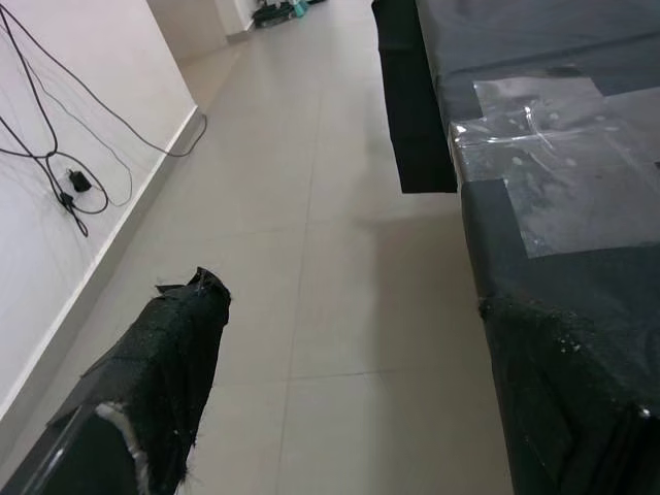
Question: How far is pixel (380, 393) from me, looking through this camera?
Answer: Pixel (380, 393) sits about 35.5 inches away.

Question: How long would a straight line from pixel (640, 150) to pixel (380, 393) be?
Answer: The distance is about 30.9 inches.

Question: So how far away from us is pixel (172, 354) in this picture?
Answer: Somewhere near 2.8 inches.

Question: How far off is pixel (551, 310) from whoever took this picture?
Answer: 3.1 inches.

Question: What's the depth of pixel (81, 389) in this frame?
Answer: It's roughly 2.4 inches from the lens.

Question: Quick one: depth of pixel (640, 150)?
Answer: 8.0 inches or so.

